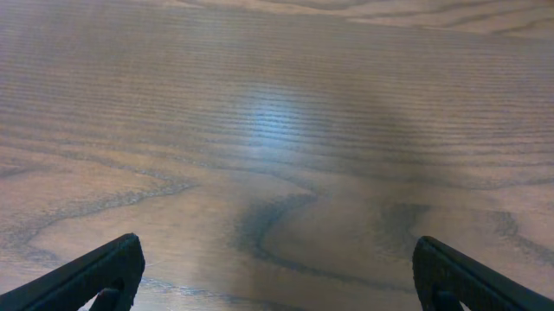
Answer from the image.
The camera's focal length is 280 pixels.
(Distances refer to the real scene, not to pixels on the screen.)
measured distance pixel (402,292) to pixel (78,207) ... 206 mm
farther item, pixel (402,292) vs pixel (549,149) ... pixel (549,149)
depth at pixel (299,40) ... 253 mm
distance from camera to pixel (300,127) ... 211 mm
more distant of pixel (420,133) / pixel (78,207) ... pixel (420,133)
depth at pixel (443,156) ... 204 mm
